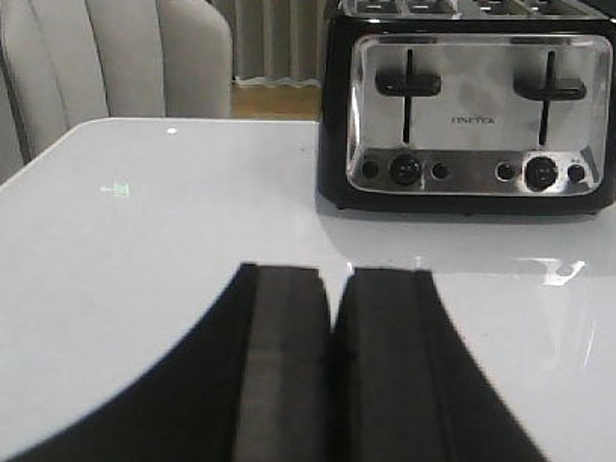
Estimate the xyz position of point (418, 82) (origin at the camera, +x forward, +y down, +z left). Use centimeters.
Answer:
(59.8, -12.2, -9.1)

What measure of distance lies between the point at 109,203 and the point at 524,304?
38.1 cm

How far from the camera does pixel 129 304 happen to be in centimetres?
52.6

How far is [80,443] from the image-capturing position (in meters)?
0.073

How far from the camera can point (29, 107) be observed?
4.265 ft

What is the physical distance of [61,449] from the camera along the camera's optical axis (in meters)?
0.072

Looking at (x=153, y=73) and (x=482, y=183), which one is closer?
(x=482, y=183)

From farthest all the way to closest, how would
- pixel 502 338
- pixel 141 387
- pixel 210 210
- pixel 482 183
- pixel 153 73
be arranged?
pixel 153 73, pixel 210 210, pixel 482 183, pixel 502 338, pixel 141 387

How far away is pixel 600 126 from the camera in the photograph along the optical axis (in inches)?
23.82

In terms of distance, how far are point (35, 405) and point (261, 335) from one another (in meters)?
0.372

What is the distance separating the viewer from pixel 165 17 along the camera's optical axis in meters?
1.557

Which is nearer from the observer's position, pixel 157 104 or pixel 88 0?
pixel 88 0

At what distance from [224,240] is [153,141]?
28.3 centimetres

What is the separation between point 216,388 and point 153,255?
0.518 meters

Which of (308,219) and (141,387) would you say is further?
(308,219)

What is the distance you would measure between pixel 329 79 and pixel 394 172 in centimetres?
9.7

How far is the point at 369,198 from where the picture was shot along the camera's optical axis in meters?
0.640

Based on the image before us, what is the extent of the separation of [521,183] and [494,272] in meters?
0.102

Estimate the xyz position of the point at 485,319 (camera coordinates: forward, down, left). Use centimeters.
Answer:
(50.3, 5.9, -11.9)

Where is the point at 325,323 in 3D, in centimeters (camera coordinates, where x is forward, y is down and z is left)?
(10.3, 1.3, -0.2)

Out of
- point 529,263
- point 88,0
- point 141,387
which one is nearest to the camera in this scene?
point 141,387

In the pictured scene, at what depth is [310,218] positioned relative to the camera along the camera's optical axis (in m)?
0.656

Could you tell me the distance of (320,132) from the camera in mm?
640
